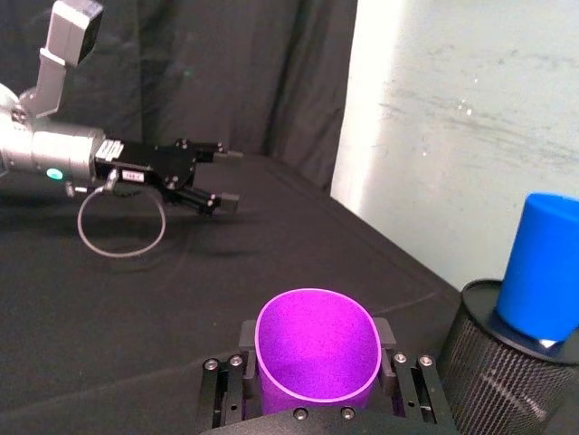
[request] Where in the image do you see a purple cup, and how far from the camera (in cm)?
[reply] (317, 348), 17.3 centimeters
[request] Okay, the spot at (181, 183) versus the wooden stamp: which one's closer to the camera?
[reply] no wooden stamp visible
